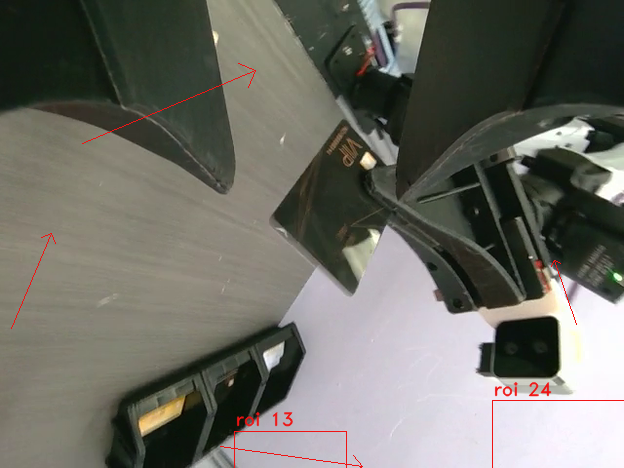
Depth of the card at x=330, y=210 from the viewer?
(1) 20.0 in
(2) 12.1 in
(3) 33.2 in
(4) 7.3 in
4
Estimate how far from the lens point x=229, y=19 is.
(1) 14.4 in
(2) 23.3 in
1
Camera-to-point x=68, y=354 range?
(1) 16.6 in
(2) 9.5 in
1
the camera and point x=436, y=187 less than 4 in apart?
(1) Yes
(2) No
2
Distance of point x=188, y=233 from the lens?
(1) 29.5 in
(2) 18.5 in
2
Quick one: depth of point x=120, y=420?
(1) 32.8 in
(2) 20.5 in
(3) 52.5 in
2
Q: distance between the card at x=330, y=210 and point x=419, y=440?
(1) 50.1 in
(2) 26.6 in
2
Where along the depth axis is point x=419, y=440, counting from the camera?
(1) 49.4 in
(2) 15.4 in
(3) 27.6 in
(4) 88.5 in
3
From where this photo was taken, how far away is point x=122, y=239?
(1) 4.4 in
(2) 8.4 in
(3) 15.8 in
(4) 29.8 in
3
